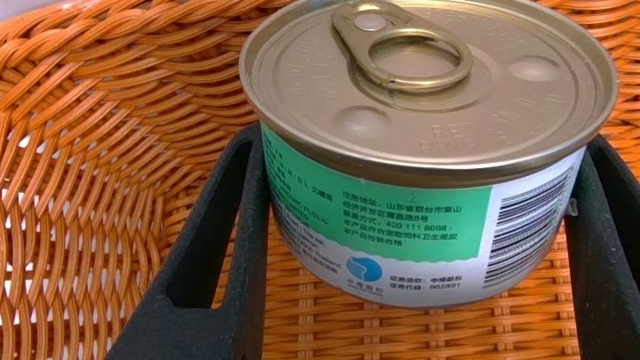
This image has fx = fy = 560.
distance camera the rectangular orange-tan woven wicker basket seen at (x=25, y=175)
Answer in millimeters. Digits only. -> 179
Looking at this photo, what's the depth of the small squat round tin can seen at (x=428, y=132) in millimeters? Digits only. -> 88
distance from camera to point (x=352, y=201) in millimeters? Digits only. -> 91
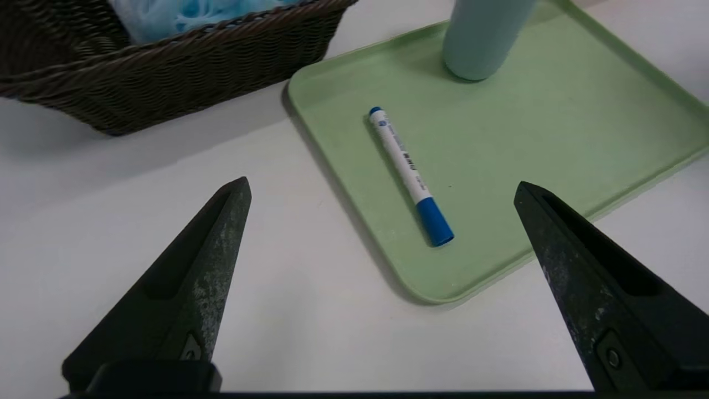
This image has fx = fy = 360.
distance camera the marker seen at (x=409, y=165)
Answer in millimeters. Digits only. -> 309
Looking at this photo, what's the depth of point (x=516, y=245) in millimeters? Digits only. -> 295
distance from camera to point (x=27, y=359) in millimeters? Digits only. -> 242
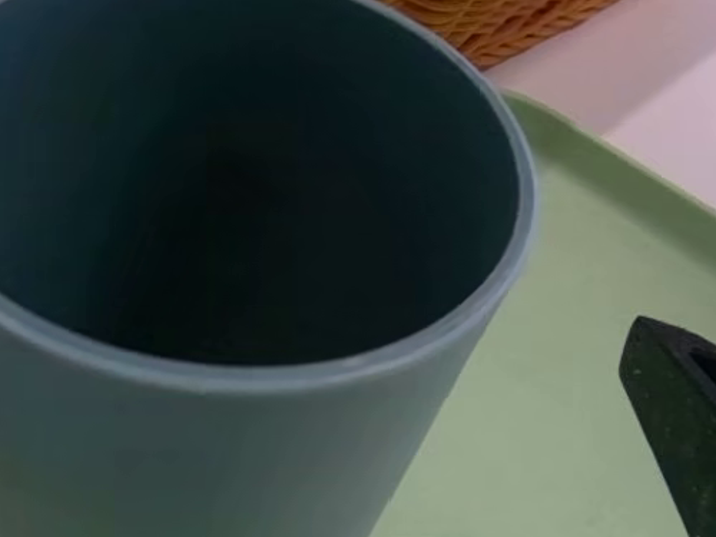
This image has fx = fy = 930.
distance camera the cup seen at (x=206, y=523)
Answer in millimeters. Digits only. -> 102
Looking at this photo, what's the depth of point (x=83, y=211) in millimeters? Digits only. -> 145
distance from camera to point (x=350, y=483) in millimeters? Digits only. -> 106
